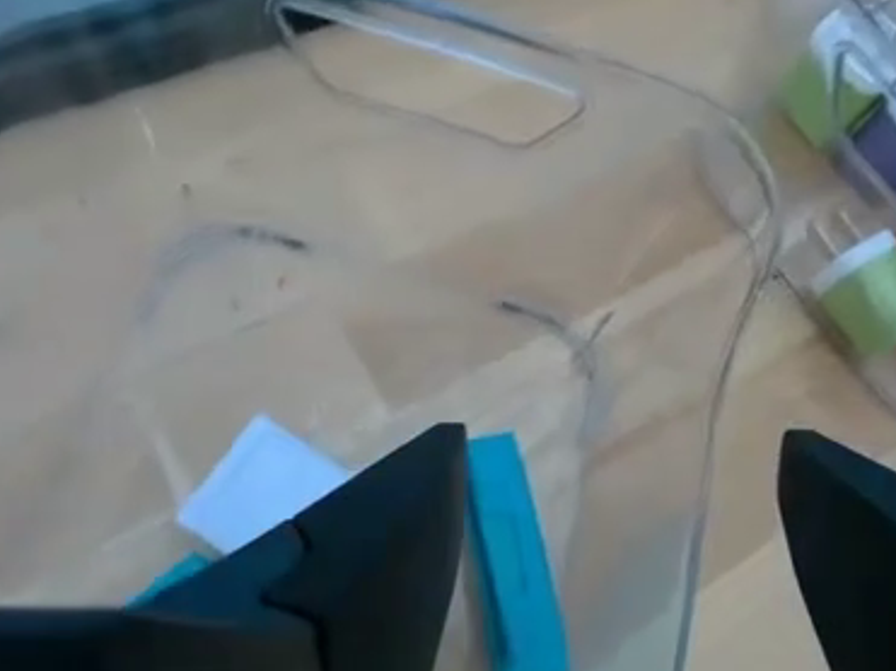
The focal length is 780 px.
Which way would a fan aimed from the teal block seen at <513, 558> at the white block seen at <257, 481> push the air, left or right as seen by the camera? left
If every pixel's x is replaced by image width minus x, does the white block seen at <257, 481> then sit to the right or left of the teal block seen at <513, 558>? right
